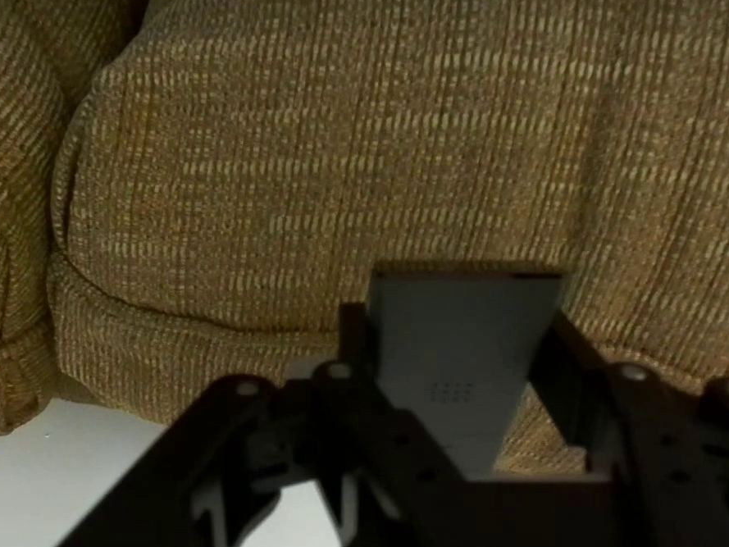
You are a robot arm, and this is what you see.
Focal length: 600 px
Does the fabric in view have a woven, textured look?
Yes, it does.
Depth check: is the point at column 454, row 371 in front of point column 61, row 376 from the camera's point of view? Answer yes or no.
yes
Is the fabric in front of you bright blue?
No, it's brown.
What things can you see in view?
I can see brown cushion-like fabric, a flat grey object, my black gripper and a pale surface.
